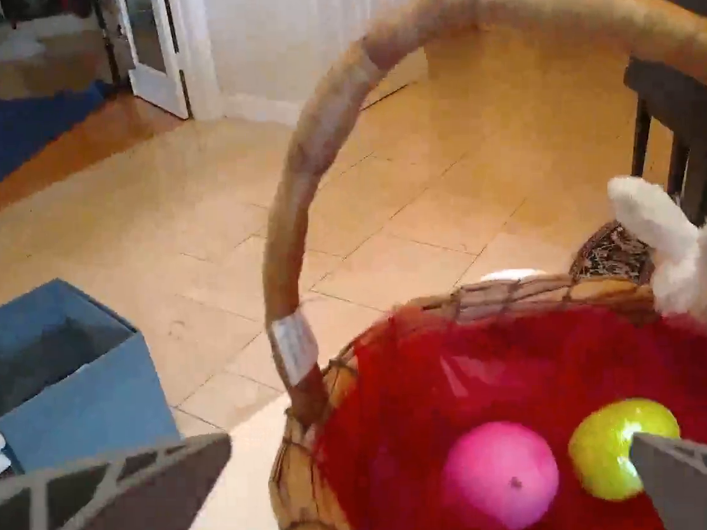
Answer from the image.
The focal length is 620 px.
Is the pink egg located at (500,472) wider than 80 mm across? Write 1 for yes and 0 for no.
0
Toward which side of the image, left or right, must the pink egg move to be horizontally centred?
Left
